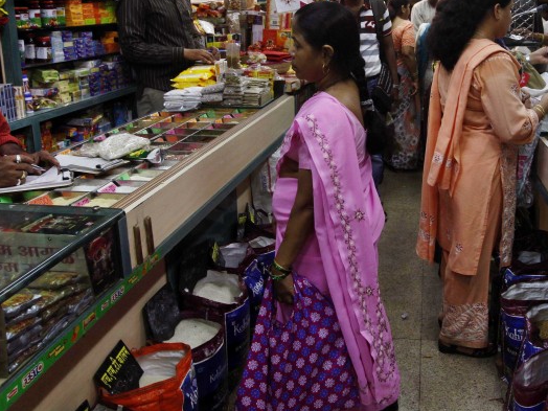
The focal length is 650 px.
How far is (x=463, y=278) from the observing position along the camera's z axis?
115 inches

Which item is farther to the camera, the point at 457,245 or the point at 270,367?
the point at 457,245

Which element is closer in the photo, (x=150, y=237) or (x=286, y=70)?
(x=150, y=237)

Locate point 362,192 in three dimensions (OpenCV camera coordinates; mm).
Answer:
(308, -44, 2203)

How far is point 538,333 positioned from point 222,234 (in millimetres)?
1787

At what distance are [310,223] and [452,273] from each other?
105 centimetres

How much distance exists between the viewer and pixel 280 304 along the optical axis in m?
2.29

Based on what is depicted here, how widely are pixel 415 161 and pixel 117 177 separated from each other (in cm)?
450

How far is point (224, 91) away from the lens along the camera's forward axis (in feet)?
12.7

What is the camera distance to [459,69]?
265 cm

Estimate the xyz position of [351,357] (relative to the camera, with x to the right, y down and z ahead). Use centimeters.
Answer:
(28, 53, 227)

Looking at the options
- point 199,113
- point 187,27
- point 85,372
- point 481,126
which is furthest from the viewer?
point 187,27

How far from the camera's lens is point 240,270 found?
3.08 metres

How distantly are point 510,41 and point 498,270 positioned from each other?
395 cm

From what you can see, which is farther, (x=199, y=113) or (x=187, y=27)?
(x=187, y=27)

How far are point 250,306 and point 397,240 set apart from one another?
1.93 meters

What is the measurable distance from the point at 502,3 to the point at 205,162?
1.43 m

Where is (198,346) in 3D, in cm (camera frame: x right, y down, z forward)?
(-27, 52, 248)

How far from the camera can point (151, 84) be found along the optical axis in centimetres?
446

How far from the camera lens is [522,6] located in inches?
322

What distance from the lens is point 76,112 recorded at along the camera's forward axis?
5.26m

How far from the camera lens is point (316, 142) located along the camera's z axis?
6.76ft

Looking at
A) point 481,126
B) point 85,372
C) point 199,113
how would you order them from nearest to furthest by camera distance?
1. point 85,372
2. point 481,126
3. point 199,113
